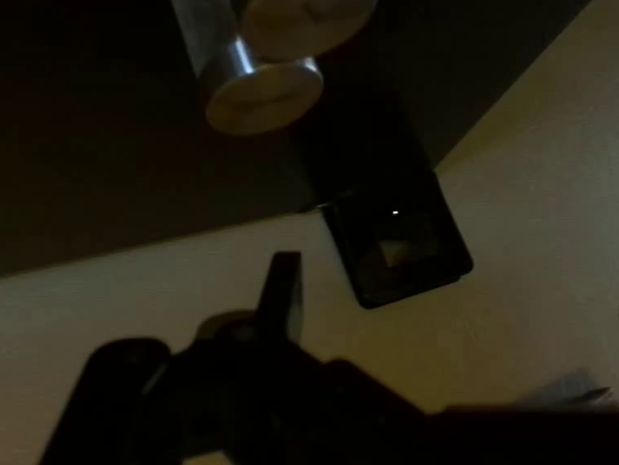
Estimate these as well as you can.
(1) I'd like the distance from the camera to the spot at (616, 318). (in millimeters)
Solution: Roughly 641mm.
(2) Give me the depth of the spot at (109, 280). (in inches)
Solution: Roughly 21.7in.
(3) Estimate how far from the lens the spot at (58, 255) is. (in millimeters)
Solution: Roughly 523mm.
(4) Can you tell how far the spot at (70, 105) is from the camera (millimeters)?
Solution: Roughly 339mm.
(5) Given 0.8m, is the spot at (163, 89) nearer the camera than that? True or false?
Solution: True.
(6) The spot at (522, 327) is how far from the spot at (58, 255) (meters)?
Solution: Roughly 0.451m.
